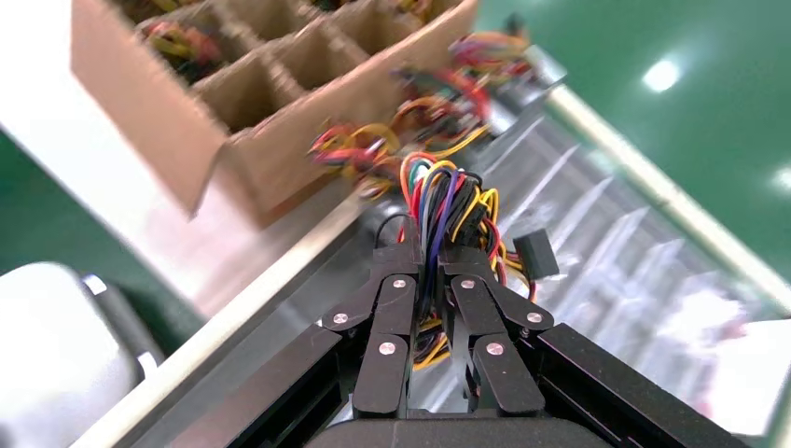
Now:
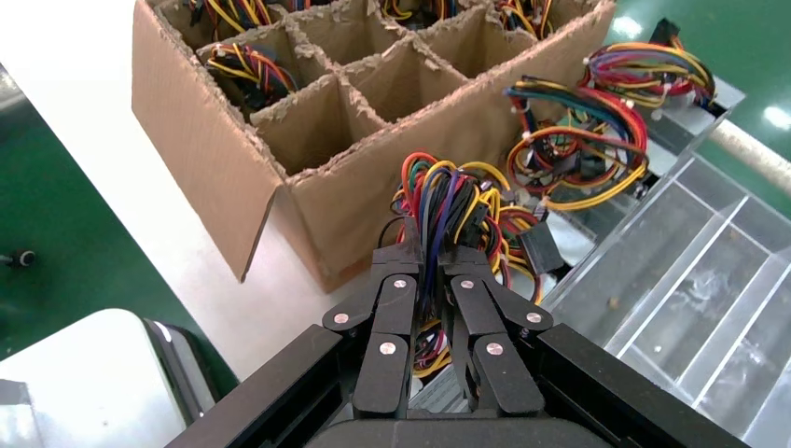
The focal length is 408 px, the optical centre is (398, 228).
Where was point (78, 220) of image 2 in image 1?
out of view
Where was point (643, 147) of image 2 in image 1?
[485, 112]
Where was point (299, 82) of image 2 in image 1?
[231, 55]
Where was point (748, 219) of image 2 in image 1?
[578, 162]
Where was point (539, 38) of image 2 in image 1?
[423, 22]
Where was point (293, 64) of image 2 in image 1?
[224, 38]
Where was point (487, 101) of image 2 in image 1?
[381, 75]
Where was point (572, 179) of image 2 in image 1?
[442, 134]
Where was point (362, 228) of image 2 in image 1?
[288, 173]
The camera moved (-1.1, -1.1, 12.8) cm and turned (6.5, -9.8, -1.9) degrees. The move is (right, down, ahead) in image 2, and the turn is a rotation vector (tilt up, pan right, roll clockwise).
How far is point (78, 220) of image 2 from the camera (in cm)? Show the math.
Same point in image 1: out of view, so can't triangulate
Depth by eye ≈ 137.7 cm
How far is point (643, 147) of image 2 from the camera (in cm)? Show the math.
Same point in image 1: (485, 112)
Lens distortion: small
Without the rotation = (485, 112) rotated by (-6.5, 9.8, 1.9) degrees = (561, 160)
Disparity in x = 561 - 643 = -82 px
Pixels from centre = 561 - 398 = 163 px
Depth = (focal length · move right - pixels from centre · move ahead) / disparity = (408 · (-1.1) - 163 · 12.8) / (-82) = (-448.8 - 2086.4) / (-82) = -2535.2 / (-82) = 30.9 cm
